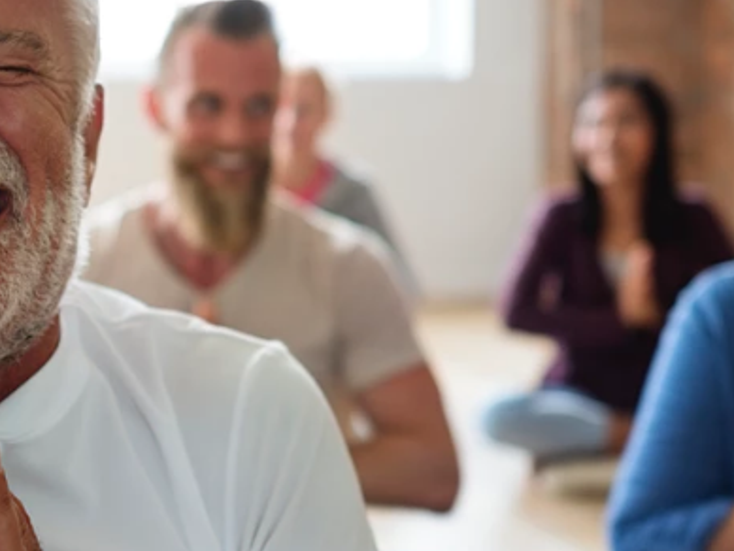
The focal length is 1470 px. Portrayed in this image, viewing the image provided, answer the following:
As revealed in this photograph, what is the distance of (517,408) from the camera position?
4574 mm

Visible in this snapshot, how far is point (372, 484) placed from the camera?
2.42m

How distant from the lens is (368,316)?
8.20 feet

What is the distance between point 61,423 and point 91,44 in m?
0.34

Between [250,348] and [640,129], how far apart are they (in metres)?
3.34

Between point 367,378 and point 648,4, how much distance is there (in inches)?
238

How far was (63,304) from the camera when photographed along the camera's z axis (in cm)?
138

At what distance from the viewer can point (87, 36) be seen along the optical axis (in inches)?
51.2

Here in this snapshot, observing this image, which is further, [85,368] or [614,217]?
[614,217]

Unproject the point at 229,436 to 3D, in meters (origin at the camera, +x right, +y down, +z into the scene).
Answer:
(-0.12, 0.14, 1.29)

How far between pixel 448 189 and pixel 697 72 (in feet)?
4.81

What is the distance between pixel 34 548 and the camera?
1.10 m

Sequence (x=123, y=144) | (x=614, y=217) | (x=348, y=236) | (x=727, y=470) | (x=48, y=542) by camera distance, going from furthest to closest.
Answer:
1. (x=123, y=144)
2. (x=614, y=217)
3. (x=348, y=236)
4. (x=727, y=470)
5. (x=48, y=542)

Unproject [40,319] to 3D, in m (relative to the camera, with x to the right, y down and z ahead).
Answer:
(-0.28, 0.04, 1.25)

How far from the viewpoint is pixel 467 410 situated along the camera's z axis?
567cm

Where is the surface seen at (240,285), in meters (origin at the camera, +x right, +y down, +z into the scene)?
(-0.22, 0.02, 2.51)

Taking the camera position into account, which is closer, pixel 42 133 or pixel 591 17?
pixel 42 133

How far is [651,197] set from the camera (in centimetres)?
453

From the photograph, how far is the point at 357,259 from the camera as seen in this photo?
8.34ft

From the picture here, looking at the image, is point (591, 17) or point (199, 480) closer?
point (199, 480)

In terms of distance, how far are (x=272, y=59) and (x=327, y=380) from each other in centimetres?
60

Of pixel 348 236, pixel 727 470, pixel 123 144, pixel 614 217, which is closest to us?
pixel 727 470

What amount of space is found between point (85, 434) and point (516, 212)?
7411 mm
